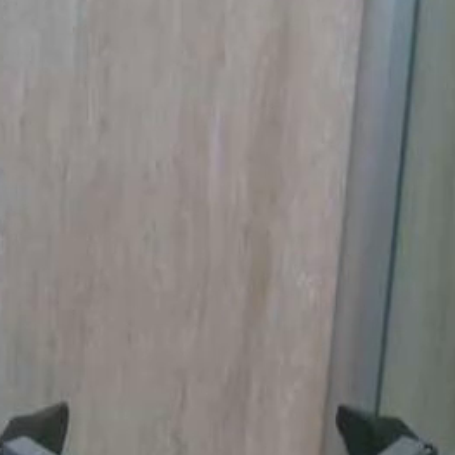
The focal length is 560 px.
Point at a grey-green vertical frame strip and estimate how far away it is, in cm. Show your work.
Location: (379, 127)
Edge pixels: (354, 109), (406, 114)
Span in the image = √((406 − 354)² + (114 − 109)²) = 52 px
True span ≈ 5.1 cm
Depth = focal length × true span / span in the image = 560 × 5.1 / 52 = 54.9 cm
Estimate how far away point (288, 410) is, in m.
0.531
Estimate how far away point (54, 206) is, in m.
0.458
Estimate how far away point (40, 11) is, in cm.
44.0
